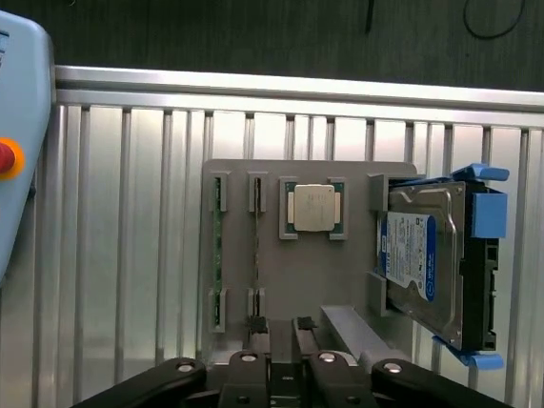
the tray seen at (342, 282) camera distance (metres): 0.367
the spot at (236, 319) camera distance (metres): 0.360
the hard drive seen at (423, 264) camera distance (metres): 0.266
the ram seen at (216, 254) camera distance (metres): 0.344
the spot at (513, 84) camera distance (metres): 1.288
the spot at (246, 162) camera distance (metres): 0.362
